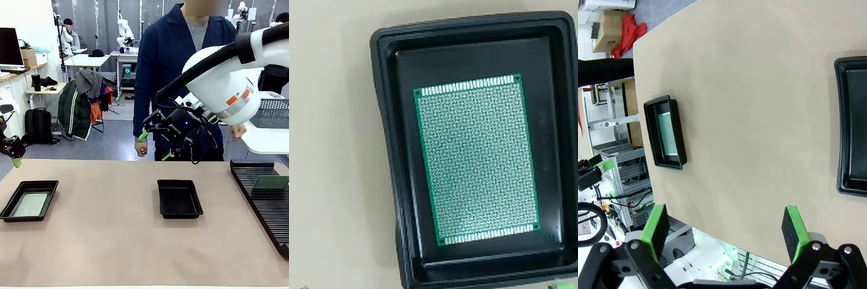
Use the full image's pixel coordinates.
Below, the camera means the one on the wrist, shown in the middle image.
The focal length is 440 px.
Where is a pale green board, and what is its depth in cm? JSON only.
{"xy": [475, 161], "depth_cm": 32.4}
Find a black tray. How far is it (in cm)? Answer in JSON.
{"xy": [394, 169], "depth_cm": 29.4}
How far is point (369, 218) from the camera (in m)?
0.333
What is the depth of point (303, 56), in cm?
31.7
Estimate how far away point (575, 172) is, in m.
0.300
